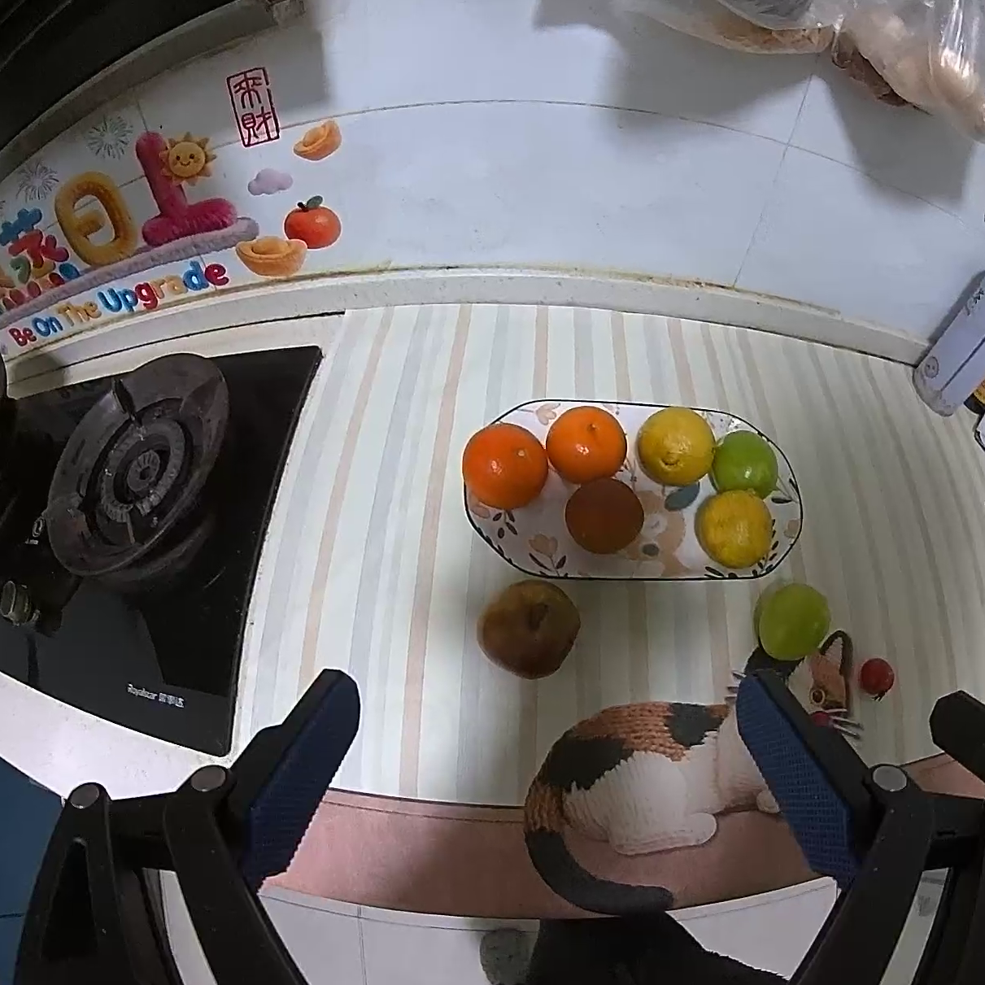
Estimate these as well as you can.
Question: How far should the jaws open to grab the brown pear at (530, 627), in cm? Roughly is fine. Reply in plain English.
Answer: The physical width of the brown pear at (530, 627) comes out to 6 cm.

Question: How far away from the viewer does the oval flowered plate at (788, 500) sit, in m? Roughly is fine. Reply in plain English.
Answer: In camera coordinates, the oval flowered plate at (788, 500) has a depth of 0.39 m.

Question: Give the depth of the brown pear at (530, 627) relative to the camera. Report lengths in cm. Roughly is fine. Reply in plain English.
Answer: The depth of the brown pear at (530, 627) is 30 cm.

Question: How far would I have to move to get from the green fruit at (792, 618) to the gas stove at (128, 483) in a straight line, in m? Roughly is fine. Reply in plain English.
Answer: Measured in 3D, the distance from the green fruit at (792, 618) to the gas stove at (128, 483) is 0.60 m.

